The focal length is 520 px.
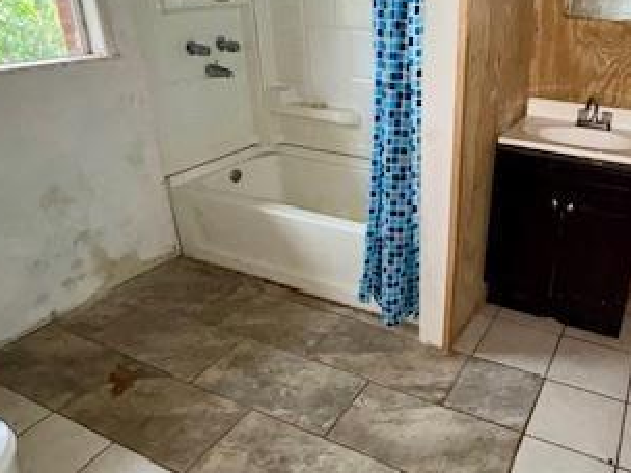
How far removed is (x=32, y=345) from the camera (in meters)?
2.49

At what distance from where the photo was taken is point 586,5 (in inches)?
78.3

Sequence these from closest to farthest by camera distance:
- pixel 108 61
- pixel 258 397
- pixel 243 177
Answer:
pixel 258 397
pixel 108 61
pixel 243 177

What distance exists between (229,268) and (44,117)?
3.44ft

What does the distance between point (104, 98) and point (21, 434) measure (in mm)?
1385

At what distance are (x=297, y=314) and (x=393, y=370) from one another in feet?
1.91

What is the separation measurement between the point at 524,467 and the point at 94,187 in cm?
216

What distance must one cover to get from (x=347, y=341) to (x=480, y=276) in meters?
0.67

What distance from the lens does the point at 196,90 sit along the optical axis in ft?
9.69

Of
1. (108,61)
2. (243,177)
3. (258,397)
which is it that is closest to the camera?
(258,397)

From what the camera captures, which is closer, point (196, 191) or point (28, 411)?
point (28, 411)

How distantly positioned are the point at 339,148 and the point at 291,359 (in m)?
1.39

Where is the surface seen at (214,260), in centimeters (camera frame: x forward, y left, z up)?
(295, 48, -11)

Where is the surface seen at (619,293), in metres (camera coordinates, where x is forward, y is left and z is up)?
(1.94, -1.27, -0.24)

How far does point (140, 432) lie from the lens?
198cm

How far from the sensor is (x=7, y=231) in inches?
94.4

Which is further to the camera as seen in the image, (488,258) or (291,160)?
(291,160)

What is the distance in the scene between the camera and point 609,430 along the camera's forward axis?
1656 millimetres

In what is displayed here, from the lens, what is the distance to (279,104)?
325 centimetres

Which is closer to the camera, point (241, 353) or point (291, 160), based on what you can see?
point (241, 353)

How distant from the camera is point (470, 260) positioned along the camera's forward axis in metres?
2.11

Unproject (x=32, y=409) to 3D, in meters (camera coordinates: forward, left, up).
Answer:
(2.15, 0.94, -0.60)

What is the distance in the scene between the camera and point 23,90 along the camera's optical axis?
7.57ft
